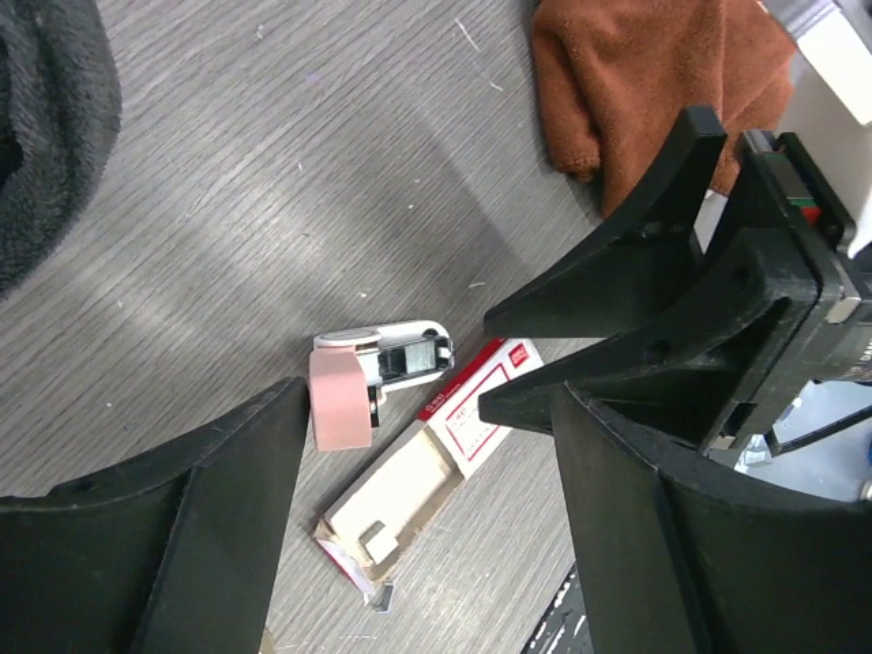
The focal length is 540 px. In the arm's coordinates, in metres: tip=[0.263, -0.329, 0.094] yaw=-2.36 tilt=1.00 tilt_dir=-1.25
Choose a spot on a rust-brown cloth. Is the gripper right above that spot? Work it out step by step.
Rust-brown cloth: pixel (621, 64)
Spot straight below the gripper: (316, 366)
Gap right in the image ≈ 0.136 m
Gap up in the image ≈ 0.143 m
Image right, in the arm's axes = (cos(yaw), sin(yaw)) = (cos(-2.36), sin(-2.36)) = (-0.710, -0.704)
Image up, in the arm's axes = (-sin(yaw), cos(yaw)) = (0.704, -0.710)
Move = gap right * image right + gap up * image up = 0.136 * (-0.710, -0.704) + 0.143 * (0.704, -0.710) = (0.004, -0.197) m
Goal = tip + move = (0.263, -0.329) + (0.004, -0.197) = (0.267, -0.526) m
Distance to move = sqrt(0.004^2 + (-0.197)^2) = 0.197 m
Lined up (within 0.02 m)? 0.197 >= 0.02, so no
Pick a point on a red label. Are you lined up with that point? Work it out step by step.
Red label: pixel (519, 354)
Spot straight below the gripper: (316, 366)
Gap right in the image ≈ 0.100 m
Gap up in the image ≈ 0.003 m
Image right, in the arm's axes = (cos(yaw), sin(yaw)) = (cos(-2.36), sin(-2.36)) = (-0.710, -0.704)
Image up, in the arm's axes = (-sin(yaw), cos(yaw)) = (0.704, -0.710)
Move = gap right * image right + gap up * image up = 0.100 * (-0.710, -0.704) + 0.003 * (0.704, -0.710) = (-0.069, -0.073) m
Goal = tip + move = (0.263, -0.329) + (-0.069, -0.073) = (0.194, -0.402) m
Distance to move = sqrt((-0.069)^2 + (-0.073)^2) = 0.100 m
Lined up (within 0.02 m)? 0.100 >= 0.02, so no
